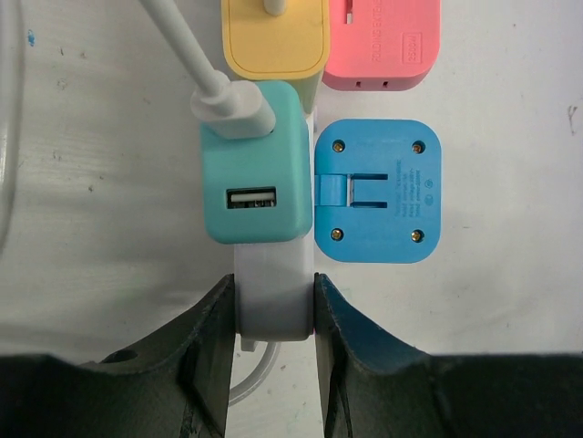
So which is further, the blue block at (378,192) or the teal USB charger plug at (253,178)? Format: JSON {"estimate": "blue block"}
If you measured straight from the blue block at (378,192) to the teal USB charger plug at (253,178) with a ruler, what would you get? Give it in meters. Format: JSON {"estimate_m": 0.073}
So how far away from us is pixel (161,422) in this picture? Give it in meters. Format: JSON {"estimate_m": 0.060}
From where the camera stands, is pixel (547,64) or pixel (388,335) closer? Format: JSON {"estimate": "pixel (388,335)"}
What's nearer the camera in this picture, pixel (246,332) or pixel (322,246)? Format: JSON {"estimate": "pixel (246,332)"}
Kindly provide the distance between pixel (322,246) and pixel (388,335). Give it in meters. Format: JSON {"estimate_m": 0.074}
